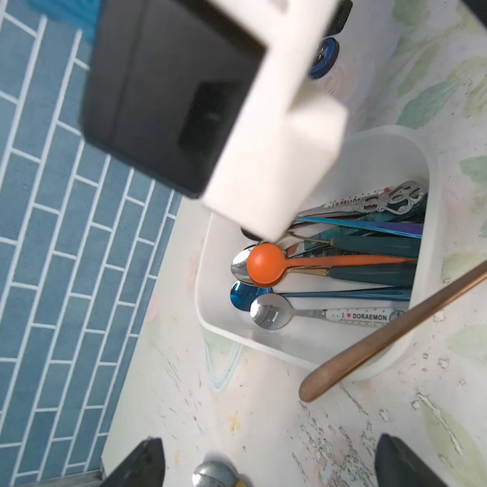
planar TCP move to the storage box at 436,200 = right 4 in; up 2 in
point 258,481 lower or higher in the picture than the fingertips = lower
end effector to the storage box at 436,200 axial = 4 in
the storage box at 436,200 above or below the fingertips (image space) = above
